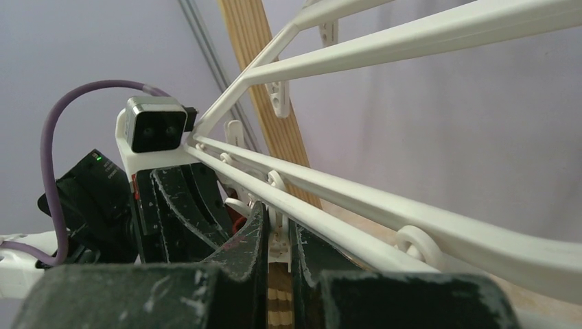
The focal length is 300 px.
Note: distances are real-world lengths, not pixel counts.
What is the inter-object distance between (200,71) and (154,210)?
2.381 ft

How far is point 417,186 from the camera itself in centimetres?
60.6

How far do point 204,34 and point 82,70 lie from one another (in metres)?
0.320

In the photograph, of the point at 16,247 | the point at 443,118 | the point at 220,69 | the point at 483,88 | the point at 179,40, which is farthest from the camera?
the point at 220,69

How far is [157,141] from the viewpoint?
24.6cm

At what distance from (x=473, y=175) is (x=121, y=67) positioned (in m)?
0.815

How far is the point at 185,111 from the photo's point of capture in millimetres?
250

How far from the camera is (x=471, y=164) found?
499mm

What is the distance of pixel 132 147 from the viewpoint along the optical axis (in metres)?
0.234

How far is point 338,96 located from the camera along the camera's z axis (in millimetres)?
634

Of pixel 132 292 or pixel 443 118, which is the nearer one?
pixel 132 292

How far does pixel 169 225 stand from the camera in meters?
0.227

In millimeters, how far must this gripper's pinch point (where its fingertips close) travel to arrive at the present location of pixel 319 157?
651

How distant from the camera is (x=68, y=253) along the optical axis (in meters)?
0.291

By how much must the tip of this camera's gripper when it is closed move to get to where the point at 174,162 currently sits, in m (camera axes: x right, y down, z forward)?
(-0.097, -0.024, 0.107)

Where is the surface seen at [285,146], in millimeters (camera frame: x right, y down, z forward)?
(-8, -26, 389)

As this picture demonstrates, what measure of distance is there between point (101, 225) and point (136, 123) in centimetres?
12.5

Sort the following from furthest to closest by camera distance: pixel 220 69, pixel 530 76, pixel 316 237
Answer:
1. pixel 220 69
2. pixel 530 76
3. pixel 316 237

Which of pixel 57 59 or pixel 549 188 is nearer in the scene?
pixel 549 188

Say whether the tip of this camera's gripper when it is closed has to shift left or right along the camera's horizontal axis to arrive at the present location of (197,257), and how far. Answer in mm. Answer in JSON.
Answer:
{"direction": "left", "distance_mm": 67}

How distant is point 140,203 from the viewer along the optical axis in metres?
0.224

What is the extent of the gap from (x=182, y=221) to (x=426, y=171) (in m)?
0.494

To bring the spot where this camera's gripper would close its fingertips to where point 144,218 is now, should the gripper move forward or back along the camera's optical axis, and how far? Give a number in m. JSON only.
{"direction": "forward", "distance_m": 0.073}

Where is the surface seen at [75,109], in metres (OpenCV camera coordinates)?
(-0.507, -0.134, 0.689)

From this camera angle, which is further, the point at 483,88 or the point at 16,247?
the point at 483,88

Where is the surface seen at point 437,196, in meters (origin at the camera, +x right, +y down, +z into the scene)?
(0.290, 0.059, 0.585)

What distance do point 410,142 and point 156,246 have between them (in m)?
0.483
